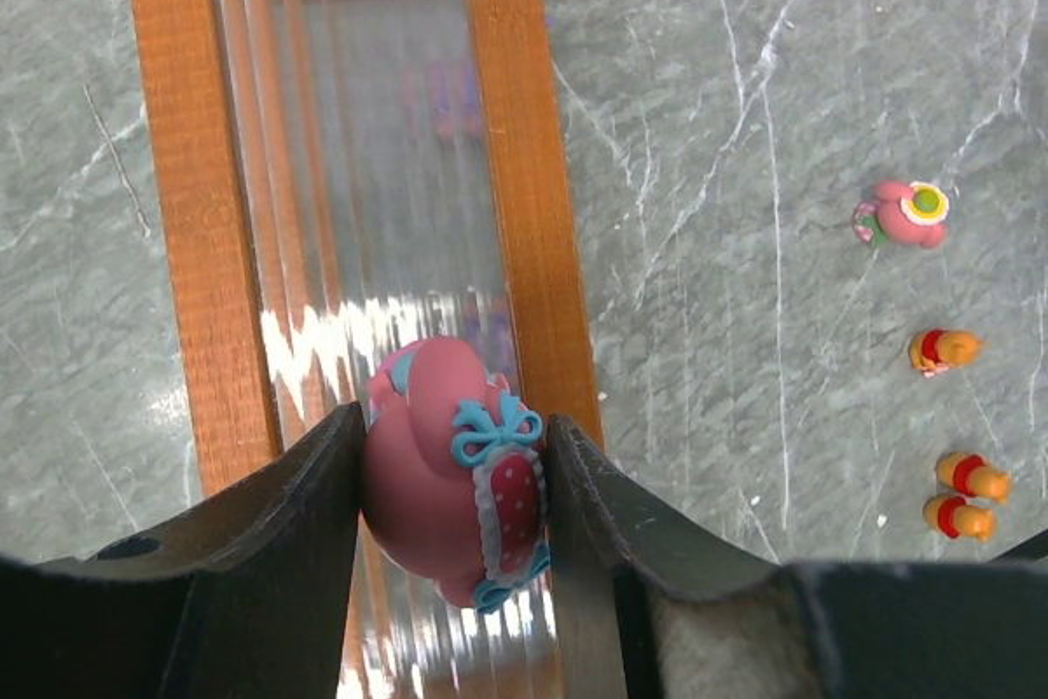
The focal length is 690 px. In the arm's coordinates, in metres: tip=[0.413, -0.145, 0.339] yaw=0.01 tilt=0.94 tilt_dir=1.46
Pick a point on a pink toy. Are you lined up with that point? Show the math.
Pink toy: pixel (456, 497)
Going straight down, the gripper lands at: (459, 426)
Error right in the image ≈ -0.003 m
Error up in the image ≈ -0.012 m
Image right, in the arm's axes = (cos(yaw), sin(yaw)) = (cos(0.01), sin(0.01)) = (1.000, 0.010)
Image up, in the arm's axes = (-sin(yaw), cos(yaw)) = (-0.010, 1.000)
Move = error right × image right + error up × image up = -0.003 × (1.000, 0.010) + (-0.012) × (-0.010, 1.000) = (-0.003, -0.012) m
Goal = tip + move = (0.413, -0.145) + (-0.003, -0.012) = (0.410, -0.157) m
Distance to move = √((-0.003)² + (-0.012)²) = 0.012 m
Lined up (within 0.02 m)? 0.012 < 0.02, so yes
